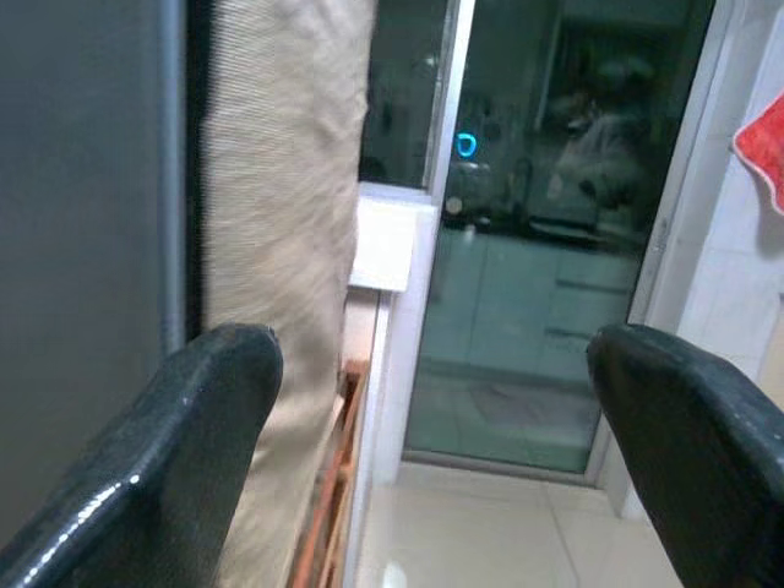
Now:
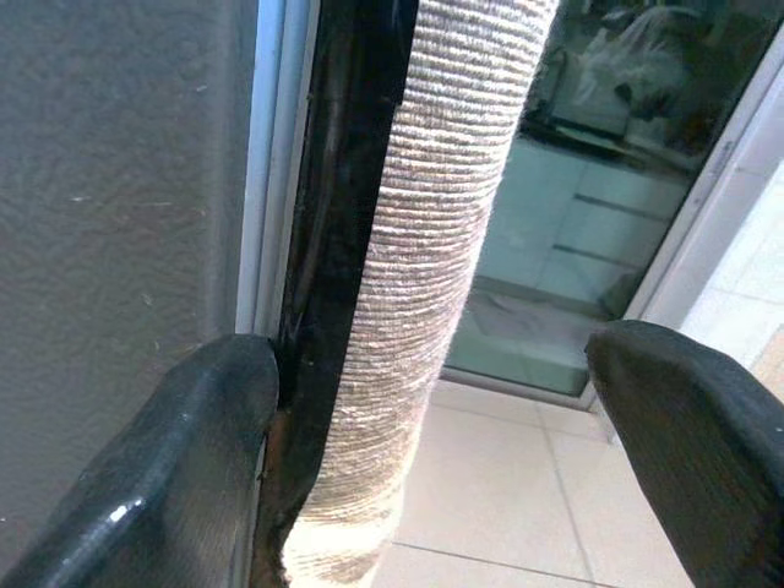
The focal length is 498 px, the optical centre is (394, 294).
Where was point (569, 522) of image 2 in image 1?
out of view
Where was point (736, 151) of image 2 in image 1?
[673, 226]
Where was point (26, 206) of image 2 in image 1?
out of view
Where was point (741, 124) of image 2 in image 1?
[673, 204]
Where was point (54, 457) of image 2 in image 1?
out of view
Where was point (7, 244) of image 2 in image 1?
out of view
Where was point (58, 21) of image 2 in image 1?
out of view
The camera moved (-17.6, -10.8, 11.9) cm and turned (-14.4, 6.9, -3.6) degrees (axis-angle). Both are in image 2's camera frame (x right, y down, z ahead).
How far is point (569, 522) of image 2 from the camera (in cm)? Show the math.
Same point in image 1: out of view, so can't triangulate
Depth by eye ≈ 102.6 cm
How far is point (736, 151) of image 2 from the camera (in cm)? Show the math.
Same point in image 1: (673, 226)
Lens distortion: small
Corrected for the turn = (673, 226) rotated by (14.4, -6.9, 3.6) degrees = (621, 116)
Disparity in x = 621 - 736 = -115 px
Pixels from centre = 621 - 394 = 227 px
Depth = (focal length * move right - pixels from centre * move ahead) / disparity = (498 * (-17.6) - 227 * 11.9) / (-115) = (-8764.8 - 2701.3) / (-115) = -11466.1 / (-115) = 99.7 cm
